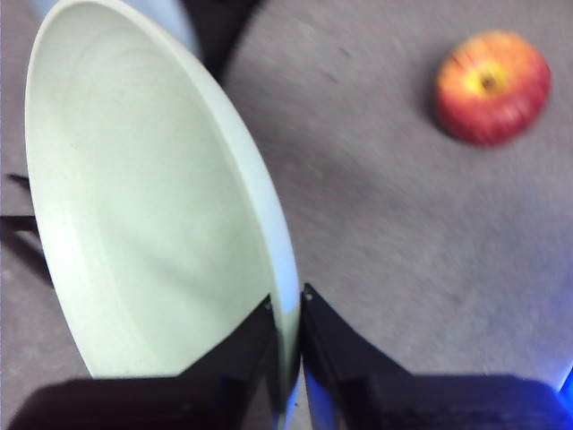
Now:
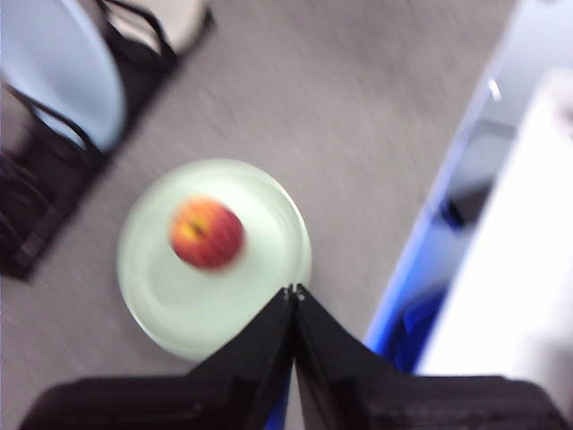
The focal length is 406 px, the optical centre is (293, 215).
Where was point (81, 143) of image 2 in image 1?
hidden
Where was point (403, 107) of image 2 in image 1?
out of view
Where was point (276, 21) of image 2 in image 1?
out of view
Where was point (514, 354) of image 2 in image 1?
out of view
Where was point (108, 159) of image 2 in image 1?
hidden
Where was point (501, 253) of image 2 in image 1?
out of view
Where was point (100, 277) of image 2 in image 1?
hidden
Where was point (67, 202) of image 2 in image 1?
hidden
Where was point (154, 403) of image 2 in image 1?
on the gripper
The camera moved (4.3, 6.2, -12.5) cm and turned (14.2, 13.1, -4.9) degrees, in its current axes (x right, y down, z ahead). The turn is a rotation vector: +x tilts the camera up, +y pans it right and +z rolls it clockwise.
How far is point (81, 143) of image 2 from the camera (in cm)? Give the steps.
Same point in image 1: hidden, so can't triangulate
Depth ≈ 49.0 cm
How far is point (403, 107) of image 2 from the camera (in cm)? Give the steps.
Same point in image 1: out of view, so can't triangulate
Depth ≈ 48.0 cm
